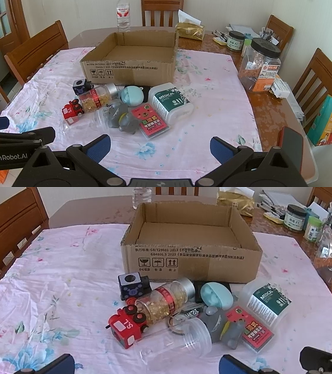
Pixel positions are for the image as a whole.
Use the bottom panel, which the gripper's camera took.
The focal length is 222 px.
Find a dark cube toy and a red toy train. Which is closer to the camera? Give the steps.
Dark cube toy: pixel (133, 283), depth ≈ 33.7 cm
Red toy train: pixel (127, 325), depth ≈ 30.4 cm
Compare the depths: 30.4 < 33.7
Closer: red toy train
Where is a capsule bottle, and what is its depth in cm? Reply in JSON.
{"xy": [165, 301], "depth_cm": 31.9}
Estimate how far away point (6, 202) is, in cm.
53.7
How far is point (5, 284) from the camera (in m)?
0.414
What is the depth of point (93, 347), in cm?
31.0
